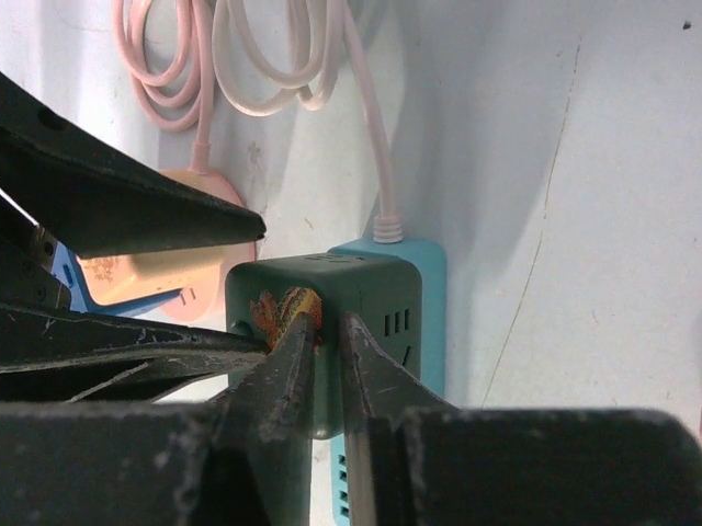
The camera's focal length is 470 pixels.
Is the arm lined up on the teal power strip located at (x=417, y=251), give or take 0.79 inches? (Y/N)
N.
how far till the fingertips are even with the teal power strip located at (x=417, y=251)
~5.4 centimeters.
